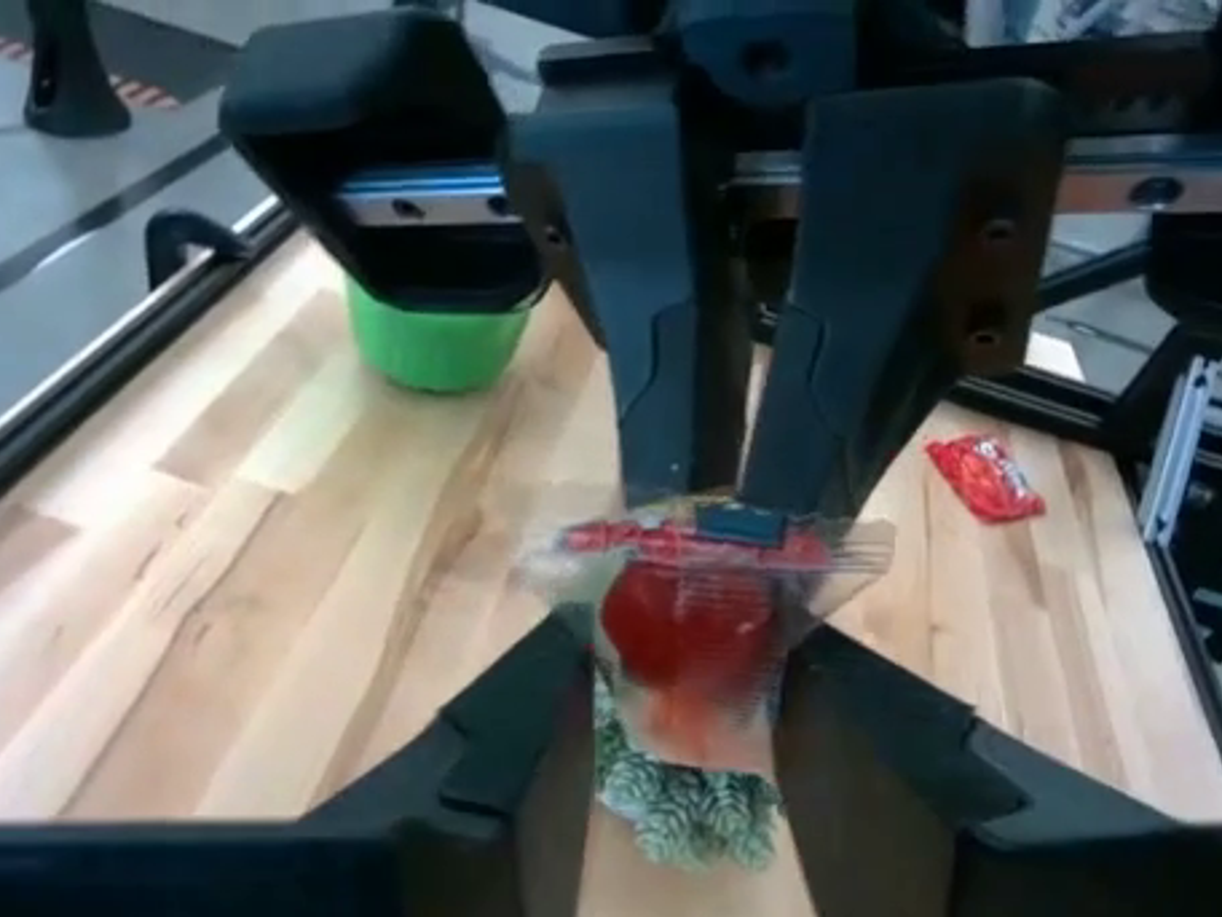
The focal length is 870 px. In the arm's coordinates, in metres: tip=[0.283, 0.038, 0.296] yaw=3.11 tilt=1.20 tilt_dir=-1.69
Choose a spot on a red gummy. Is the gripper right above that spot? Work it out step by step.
Red gummy: pixel (676, 644)
Spot straight below the gripper: (682, 642)
Gap right in the picture: about -0.004 m
Gap up in the picture: about -0.007 m
Picture right, in the arm's axes = (cos(yaw), sin(yaw)) = (cos(3.11), sin(3.11)) = (-1.000, 0.032)
Picture up, in the arm's axes = (-sin(yaw), cos(yaw)) = (-0.032, -1.000)
Move = gap right * picture right + gap up * picture up = -0.004 * (-1.000, 0.032) + (-0.007) * (-0.032, -1.000) = (0.004, 0.007) m
Goal = tip + move = (0.283, 0.038) + (0.004, 0.007) = (0.287, 0.045) m
Distance to move = sqrt(0.004^2 + 0.007^2) = 0.008 m
Lined up (within 0.02 m)? 0.008 < 0.02, so yes
